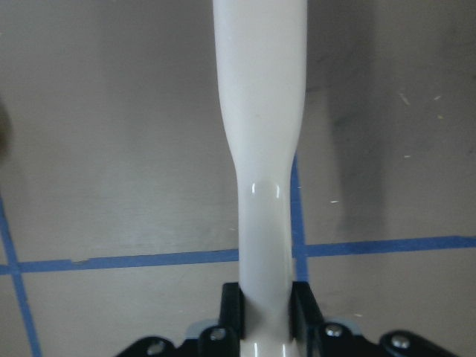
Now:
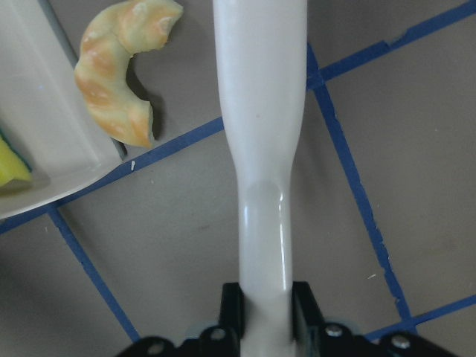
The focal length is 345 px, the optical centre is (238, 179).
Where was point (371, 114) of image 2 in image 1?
[53, 309]
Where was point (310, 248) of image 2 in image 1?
out of view
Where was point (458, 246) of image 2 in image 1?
out of view
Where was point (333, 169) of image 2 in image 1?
[19, 339]
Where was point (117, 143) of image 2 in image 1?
out of view
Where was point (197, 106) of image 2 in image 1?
out of view
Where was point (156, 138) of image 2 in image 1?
out of view
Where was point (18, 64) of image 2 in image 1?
out of view
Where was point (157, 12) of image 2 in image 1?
out of view
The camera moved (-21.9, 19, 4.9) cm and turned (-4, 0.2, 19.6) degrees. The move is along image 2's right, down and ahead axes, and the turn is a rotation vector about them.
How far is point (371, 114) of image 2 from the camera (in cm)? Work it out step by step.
Match in image 1: (53, 309)
Lens distortion: small
Without the rotation = (53, 309) rotated by (4, -0.2, -19.6) degrees = (106, 335)
Disparity in x = 106 - 371 = -265 px
Pixels from centre = 106 - 238 = -132 px
Depth = (focal length × move right - pixels from centre × move ahead) / disparity = (345 × (-21.9) - (-132) × 4.9) / (-265) = (-7555.5 - (-646.8)) / (-265) = -6908.7 / (-265) = 26.1 cm
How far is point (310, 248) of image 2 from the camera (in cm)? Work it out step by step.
Match in image 1: out of view, so can't triangulate
Depth ≈ 29.4 cm
